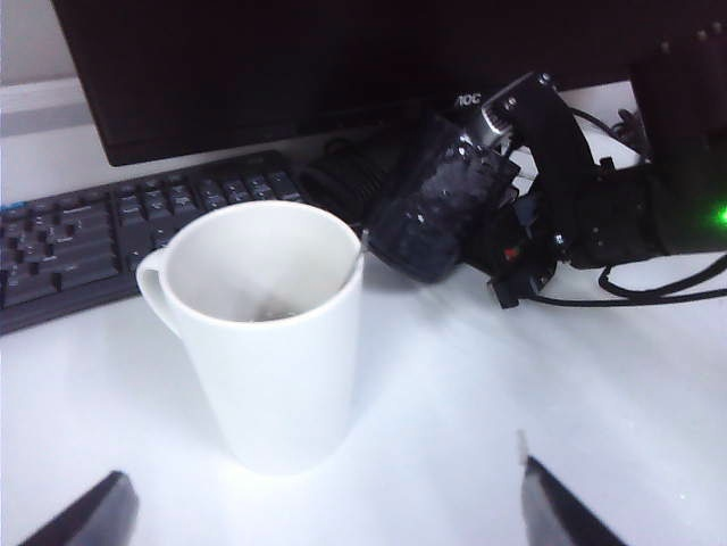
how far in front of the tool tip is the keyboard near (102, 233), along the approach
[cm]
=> 28.6cm
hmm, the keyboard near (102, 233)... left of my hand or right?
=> Left
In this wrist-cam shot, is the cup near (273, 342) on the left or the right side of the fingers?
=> Left
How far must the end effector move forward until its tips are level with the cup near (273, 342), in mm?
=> 93mm
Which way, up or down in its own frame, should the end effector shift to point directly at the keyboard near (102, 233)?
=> Down
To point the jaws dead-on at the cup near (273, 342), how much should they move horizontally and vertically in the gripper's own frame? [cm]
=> Left: 2.9cm, down: 3.8cm
